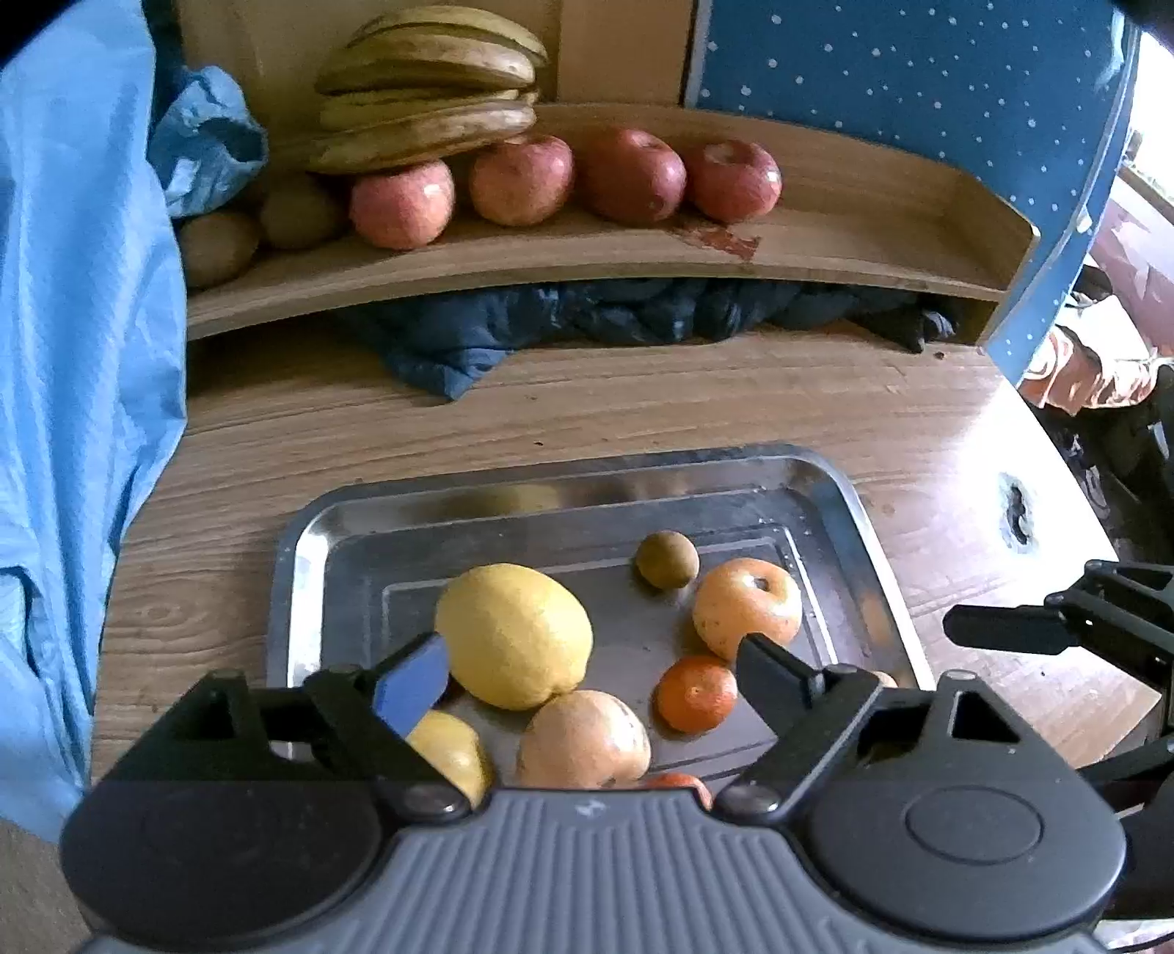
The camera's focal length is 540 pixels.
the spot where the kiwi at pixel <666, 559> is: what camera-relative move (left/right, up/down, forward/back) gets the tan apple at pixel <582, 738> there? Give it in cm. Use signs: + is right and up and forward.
(+3.7, +5.6, +7.1)

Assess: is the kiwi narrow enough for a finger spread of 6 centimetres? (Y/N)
Y.

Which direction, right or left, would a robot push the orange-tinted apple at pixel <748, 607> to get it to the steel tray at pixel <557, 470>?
left

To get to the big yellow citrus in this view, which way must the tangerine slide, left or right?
left

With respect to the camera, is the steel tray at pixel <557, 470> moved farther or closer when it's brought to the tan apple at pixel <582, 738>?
closer

